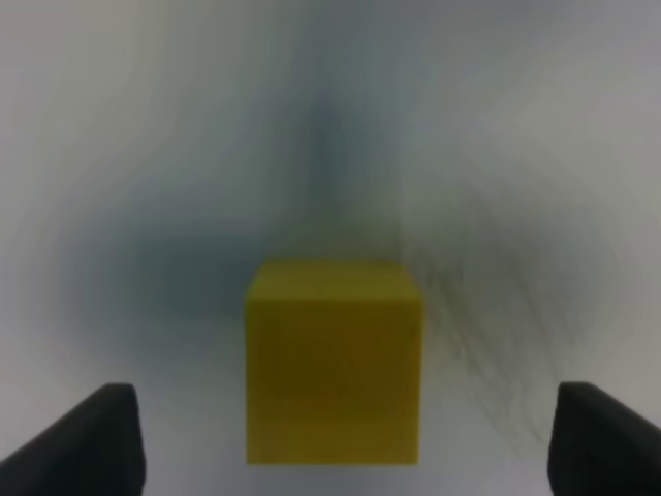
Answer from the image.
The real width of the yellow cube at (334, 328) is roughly 4 cm.
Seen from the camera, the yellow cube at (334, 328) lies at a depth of 15 cm.
